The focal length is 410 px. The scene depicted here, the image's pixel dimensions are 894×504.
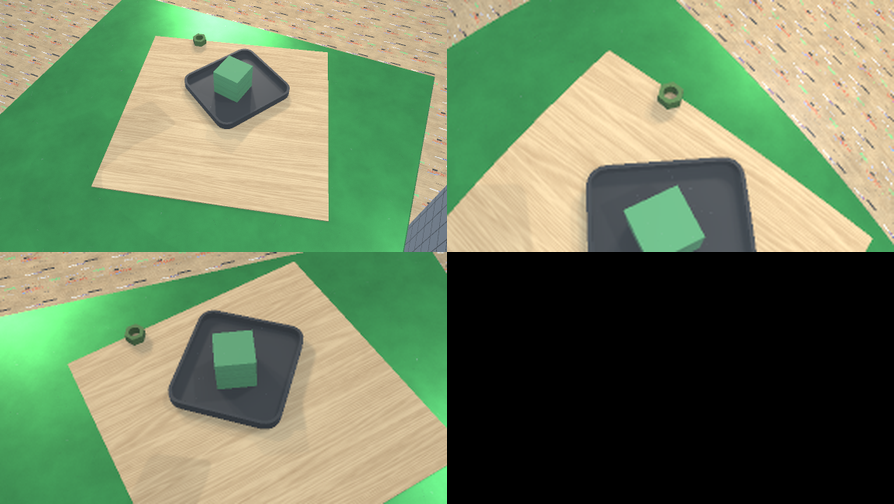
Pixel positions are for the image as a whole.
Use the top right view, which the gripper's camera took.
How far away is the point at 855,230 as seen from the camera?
0.396 meters

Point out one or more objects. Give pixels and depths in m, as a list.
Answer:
- cube (665, 228): 0.339 m
- nut (672, 89): 0.459 m

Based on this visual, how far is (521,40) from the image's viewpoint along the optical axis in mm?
502

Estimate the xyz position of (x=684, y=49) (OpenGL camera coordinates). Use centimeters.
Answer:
(1.7, 9.4, -49.8)

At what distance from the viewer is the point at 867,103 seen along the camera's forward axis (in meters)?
1.582

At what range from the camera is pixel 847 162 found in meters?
1.455

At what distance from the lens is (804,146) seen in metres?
0.442

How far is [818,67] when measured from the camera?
65.14 inches

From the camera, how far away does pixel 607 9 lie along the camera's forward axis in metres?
0.527

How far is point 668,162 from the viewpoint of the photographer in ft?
1.349

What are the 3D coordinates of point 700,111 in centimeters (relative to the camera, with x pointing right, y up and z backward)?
(3.3, 1.6, -45.6)
